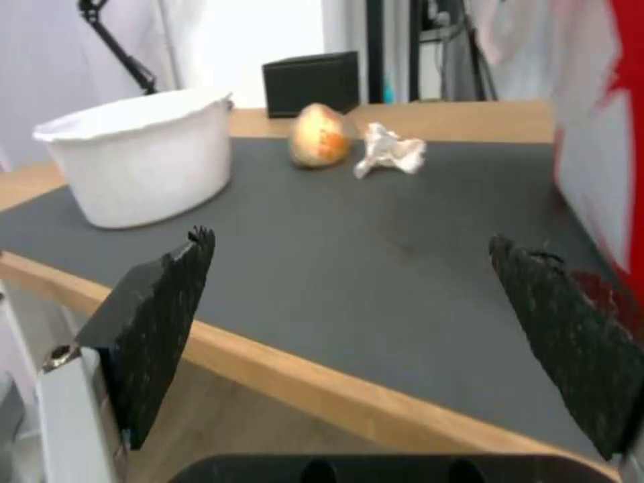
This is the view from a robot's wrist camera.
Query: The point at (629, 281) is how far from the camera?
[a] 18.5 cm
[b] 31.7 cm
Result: [a] 18.5 cm
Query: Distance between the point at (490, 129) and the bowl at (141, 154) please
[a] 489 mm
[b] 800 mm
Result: [a] 489 mm
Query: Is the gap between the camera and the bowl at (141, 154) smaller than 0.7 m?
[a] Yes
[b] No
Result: [a] Yes
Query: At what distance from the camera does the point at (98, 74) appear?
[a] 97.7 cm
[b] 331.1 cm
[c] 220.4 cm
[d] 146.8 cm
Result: [a] 97.7 cm
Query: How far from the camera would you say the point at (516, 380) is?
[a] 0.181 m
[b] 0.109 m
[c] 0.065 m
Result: [a] 0.181 m
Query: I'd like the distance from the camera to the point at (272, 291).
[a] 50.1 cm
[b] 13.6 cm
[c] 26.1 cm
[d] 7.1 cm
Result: [c] 26.1 cm
